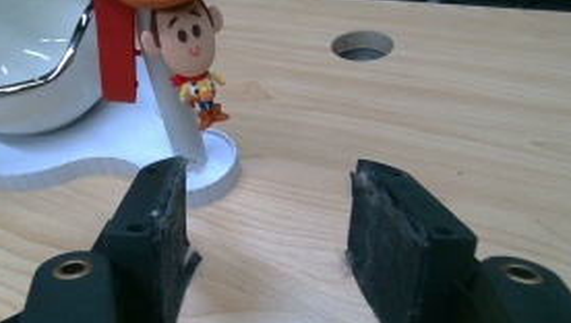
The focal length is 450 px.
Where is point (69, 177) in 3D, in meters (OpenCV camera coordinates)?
(-0.147, 0.010, 0.291)

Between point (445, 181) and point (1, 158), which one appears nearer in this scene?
point (445, 181)

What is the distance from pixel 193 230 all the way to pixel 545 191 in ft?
0.642

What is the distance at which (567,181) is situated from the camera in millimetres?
267

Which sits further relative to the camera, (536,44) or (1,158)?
(536,44)

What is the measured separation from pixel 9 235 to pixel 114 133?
3.74 inches

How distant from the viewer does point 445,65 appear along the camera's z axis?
358mm

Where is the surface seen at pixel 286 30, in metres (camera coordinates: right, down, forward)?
(-0.001, -0.120, 0.420)

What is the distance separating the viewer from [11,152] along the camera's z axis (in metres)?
0.300

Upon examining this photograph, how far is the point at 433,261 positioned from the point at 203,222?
199mm

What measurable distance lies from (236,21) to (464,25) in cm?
20.1

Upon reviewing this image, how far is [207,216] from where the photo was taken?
262mm

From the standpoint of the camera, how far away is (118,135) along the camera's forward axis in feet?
0.993

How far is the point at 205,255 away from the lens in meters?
0.241

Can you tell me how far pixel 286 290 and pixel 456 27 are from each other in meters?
0.282

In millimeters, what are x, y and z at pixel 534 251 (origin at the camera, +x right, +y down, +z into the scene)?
(122, 45, 234)

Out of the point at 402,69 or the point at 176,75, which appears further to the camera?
the point at 402,69

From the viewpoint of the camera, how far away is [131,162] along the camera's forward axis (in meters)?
0.283

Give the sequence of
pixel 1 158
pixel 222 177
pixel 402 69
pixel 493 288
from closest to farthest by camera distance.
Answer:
pixel 493 288, pixel 222 177, pixel 1 158, pixel 402 69

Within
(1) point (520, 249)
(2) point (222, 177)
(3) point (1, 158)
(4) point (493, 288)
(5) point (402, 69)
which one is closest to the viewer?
(4) point (493, 288)

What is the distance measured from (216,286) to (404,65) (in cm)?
23.0

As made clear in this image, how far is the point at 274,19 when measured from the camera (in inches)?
17.14

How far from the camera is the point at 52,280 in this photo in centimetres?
6.1
